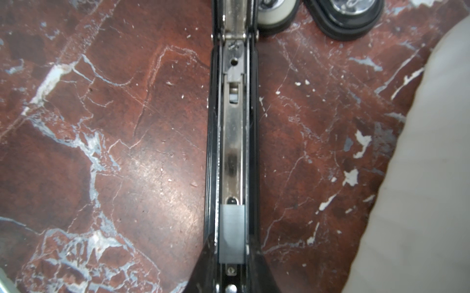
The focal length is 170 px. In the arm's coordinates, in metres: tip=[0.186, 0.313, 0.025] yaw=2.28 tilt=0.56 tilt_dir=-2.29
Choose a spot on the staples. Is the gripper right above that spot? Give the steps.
Staples: pixel (232, 233)
Where the gripper would land: (229, 230)
Offset right in the image ≈ 0.003 m
Offset up in the image ≈ 0.012 m
Image right, in the arm's axes = (cos(yaw), sin(yaw)) = (cos(2.28), sin(2.28)) = (-0.651, 0.759)
Image up, in the arm's axes = (-sin(yaw), cos(yaw)) = (-0.759, -0.651)
Move = offset right × image right + offset up × image up = 0.003 × (-0.651, 0.759) + 0.012 × (-0.759, -0.651) = (-0.011, -0.006) m
Goal = tip + move = (0.186, 0.313) + (-0.011, -0.006) = (0.175, 0.307) m
Length of the move = √((-0.011)² + (-0.006)²) = 0.013 m
Lined up (within 0.02 m)? 0.013 < 0.02, so yes
